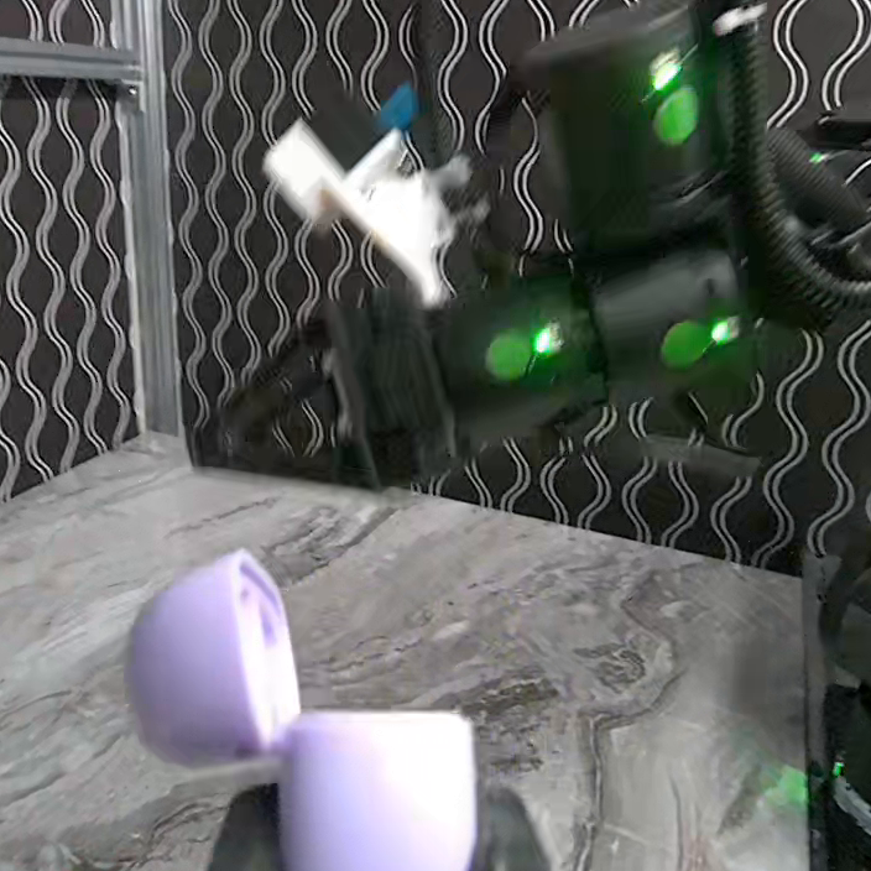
Tell me the distance between the camera and the lilac case at x=381, y=870. Tell me briefly.
Roughly 76 mm from the viewpoint.

Grasp planning: width of the lid at x=214, y=653? Tell me briefly.
19 mm wide.

Could you estimate how far the lid at x=214, y=653 is from the camera? Tell me briefly.
About 89 mm from the camera.

